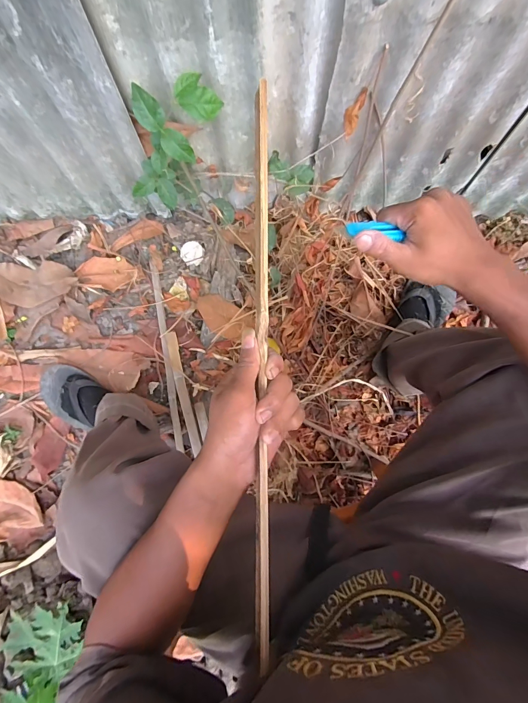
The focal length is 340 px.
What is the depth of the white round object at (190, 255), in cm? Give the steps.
Opposite edges: (192, 240), (192, 265)
Real size: about 6.1 cm
Size in the image = 265 - 240 = 25 px
Distance from the camera = focal length * real size / size in the image = 340 * 6.1 / 25 = 83.0 cm
